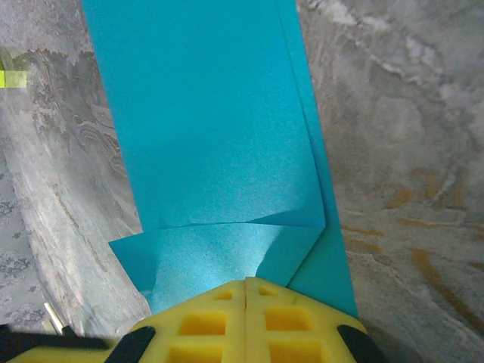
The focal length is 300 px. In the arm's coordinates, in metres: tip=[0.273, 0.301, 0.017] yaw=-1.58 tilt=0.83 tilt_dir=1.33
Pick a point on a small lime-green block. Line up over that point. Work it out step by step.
Small lime-green block: pixel (16, 79)
Going straight down, the gripper lands at: (251, 290)
Offset right in the picture ≈ -0.307 m
Offset up in the picture ≈ 0.082 m
Picture right, in the arm's axes = (cos(yaw), sin(yaw)) = (cos(-1.58), sin(-1.58)) = (-0.009, -1.000)
Picture up, in the arm's axes = (-sin(yaw), cos(yaw)) = (1.000, -0.009)
Move = offset right * picture right + offset up * picture up = -0.307 * (-0.009, -1.000) + 0.082 * (1.000, -0.009) = (0.085, 0.306) m
New position = tip + move = (0.273, 0.301) + (0.085, 0.306) = (0.358, 0.607) m
Distance to move = sqrt(0.085^2 + 0.306^2) = 0.318 m
Lined up to begin with (within 0.02 m)? 0.318 >= 0.02, so no
